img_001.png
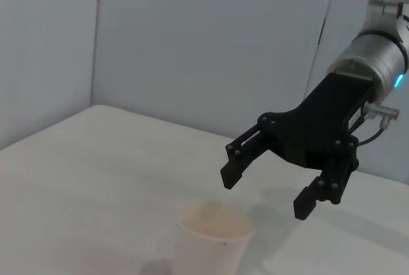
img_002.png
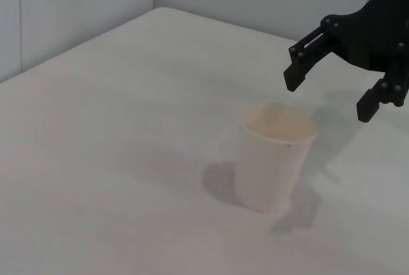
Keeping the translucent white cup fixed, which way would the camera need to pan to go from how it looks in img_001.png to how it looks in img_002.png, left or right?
Left

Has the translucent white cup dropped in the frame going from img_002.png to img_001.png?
Yes

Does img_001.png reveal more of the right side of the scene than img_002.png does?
Yes

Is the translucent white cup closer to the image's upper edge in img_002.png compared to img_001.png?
Yes

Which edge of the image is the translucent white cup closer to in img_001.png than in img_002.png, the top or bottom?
Bottom

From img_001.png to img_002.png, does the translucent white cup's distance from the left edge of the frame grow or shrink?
Grow

